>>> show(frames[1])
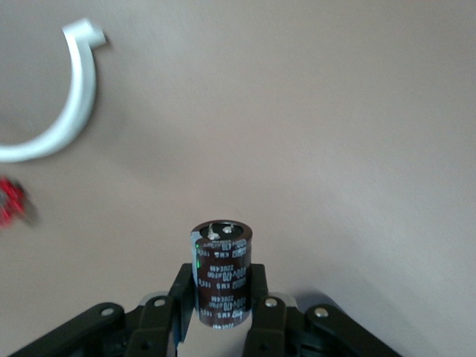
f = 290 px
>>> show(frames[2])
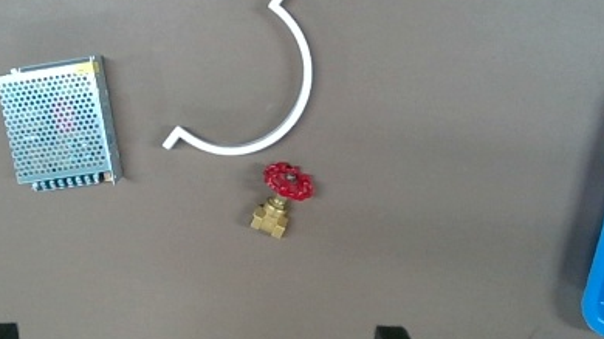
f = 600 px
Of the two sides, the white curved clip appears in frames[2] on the left.
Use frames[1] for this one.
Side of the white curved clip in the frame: left.
